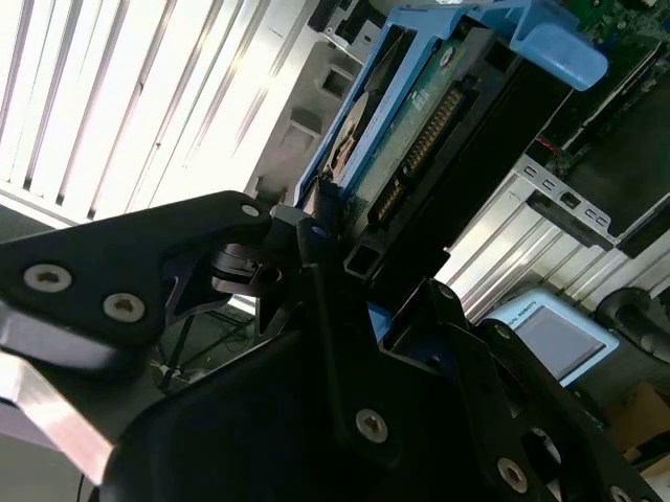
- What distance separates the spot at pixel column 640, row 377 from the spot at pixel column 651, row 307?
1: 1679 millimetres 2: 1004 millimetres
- 1
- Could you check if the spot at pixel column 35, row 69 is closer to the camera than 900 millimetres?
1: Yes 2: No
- 1
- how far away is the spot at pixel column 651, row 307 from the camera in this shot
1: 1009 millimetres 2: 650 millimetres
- 2
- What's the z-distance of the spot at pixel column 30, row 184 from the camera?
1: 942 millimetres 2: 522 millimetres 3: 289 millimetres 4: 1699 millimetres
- 2
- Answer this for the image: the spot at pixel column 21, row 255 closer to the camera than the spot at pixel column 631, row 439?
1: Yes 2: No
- 1
